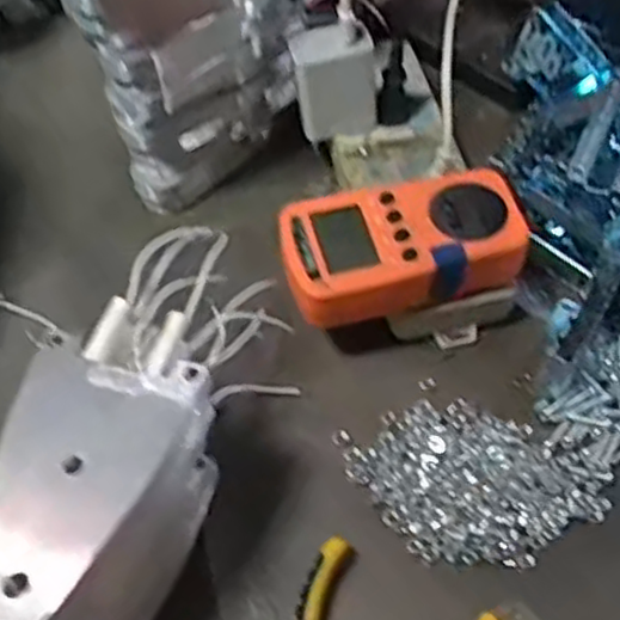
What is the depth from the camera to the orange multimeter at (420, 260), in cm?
44.9
